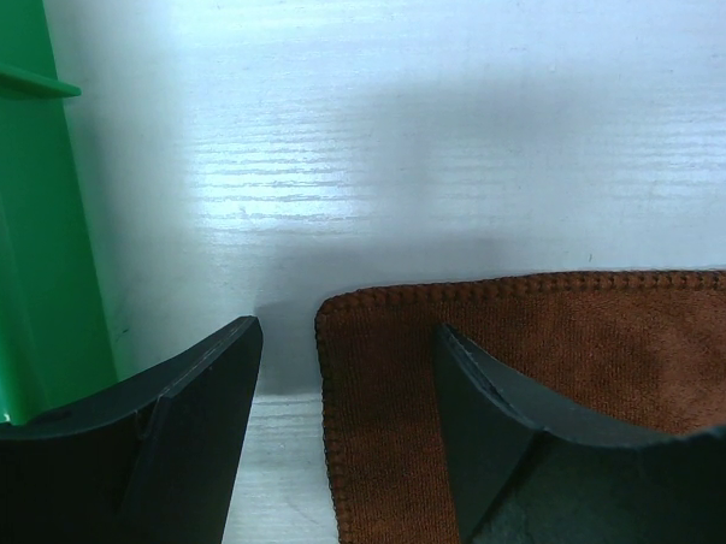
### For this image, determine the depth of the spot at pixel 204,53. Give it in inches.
Roughly 5.5 in.

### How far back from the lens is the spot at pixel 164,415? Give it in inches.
It's about 3.2 in away.

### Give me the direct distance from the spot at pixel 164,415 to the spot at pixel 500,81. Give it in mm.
I'd say 123 mm.

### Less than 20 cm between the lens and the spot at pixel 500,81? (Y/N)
Y

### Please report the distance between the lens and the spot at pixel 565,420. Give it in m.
Roughly 0.074 m from the viewpoint.

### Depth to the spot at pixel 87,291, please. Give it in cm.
It's roughly 14.3 cm from the lens.

